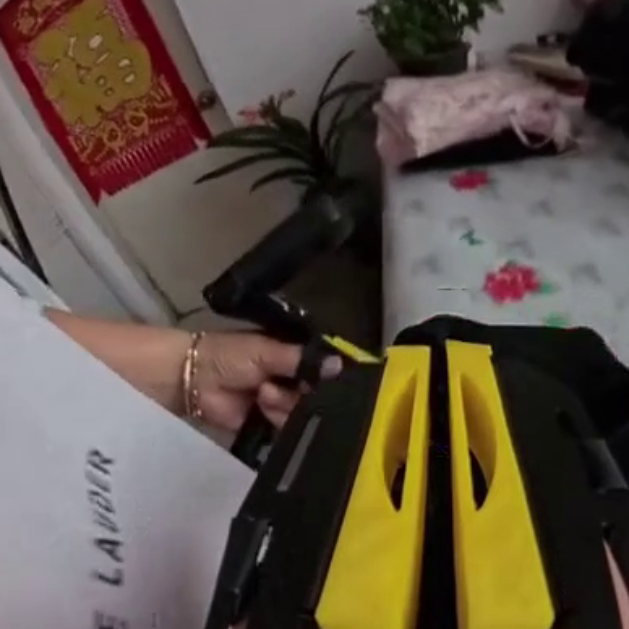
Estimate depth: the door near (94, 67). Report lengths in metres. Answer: 1.430 metres
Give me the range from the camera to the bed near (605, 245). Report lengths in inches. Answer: 20.3 inches
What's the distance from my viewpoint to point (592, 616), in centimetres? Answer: 4.6 centimetres
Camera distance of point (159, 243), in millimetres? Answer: 1910 millimetres
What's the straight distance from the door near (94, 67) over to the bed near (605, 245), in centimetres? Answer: 168.9 centimetres
